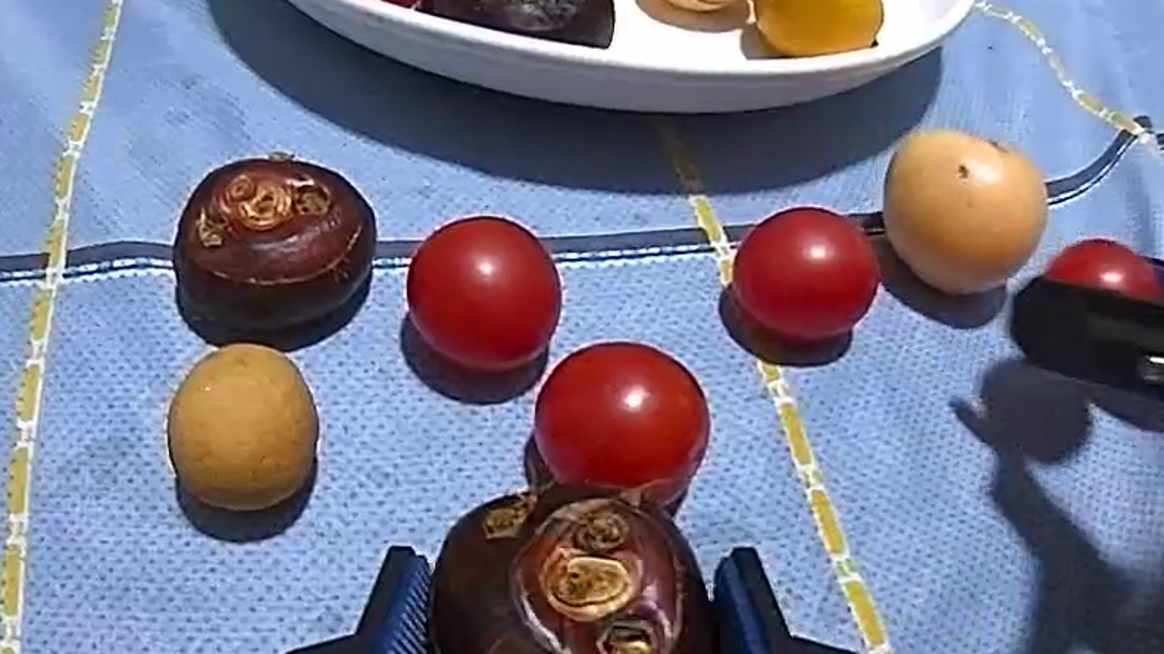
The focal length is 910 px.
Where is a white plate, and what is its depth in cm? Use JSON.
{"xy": [659, 71], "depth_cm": 19.6}
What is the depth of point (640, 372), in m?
0.16
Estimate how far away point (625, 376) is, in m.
0.15
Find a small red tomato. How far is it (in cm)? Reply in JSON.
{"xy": [488, 296], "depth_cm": 16.7}
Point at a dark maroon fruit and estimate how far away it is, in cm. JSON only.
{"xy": [569, 607], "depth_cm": 11.0}
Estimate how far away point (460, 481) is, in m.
0.17
